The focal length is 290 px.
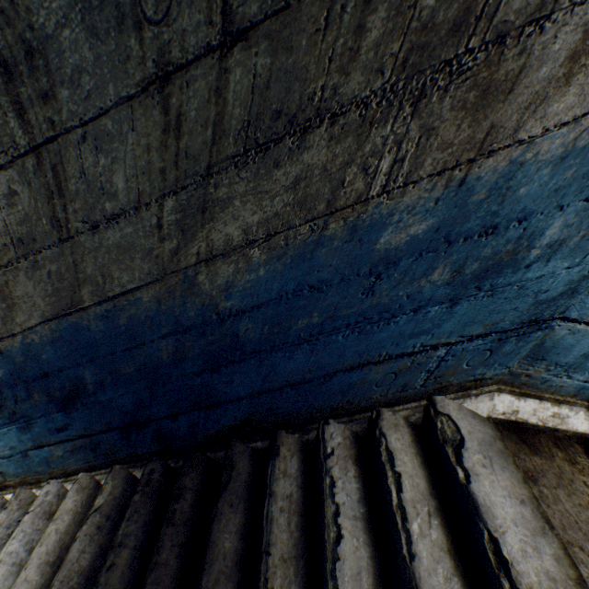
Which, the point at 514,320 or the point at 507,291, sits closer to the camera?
the point at 507,291

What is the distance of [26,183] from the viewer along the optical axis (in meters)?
0.99

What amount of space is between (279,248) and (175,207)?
0.39m

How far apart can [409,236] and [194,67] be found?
846 millimetres

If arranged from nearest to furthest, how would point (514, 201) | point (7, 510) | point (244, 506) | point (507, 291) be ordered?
point (514, 201)
point (507, 291)
point (244, 506)
point (7, 510)

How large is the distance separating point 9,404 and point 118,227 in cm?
146

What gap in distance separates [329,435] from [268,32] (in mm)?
1712

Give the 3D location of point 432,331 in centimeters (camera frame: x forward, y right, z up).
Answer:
(132, 62, -17)

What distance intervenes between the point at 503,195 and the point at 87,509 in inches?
114

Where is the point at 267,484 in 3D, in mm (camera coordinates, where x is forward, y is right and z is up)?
(1548, -143, -999)

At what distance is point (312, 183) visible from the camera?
0.98m

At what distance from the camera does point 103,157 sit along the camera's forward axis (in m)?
0.94

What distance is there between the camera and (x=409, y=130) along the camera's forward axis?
2.91 feet

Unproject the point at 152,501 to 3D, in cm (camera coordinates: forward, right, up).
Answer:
(178, -86, -125)

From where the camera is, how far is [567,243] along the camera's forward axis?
3.53 ft

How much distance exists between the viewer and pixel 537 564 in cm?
101

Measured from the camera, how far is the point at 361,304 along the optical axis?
125cm

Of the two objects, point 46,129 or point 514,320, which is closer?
point 46,129

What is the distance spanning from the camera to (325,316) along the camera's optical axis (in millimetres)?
1286

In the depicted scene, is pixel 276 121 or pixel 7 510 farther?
pixel 7 510

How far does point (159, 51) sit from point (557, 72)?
3.51 feet

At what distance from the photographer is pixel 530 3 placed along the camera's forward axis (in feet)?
2.39

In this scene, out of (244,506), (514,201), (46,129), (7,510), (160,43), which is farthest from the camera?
(7,510)
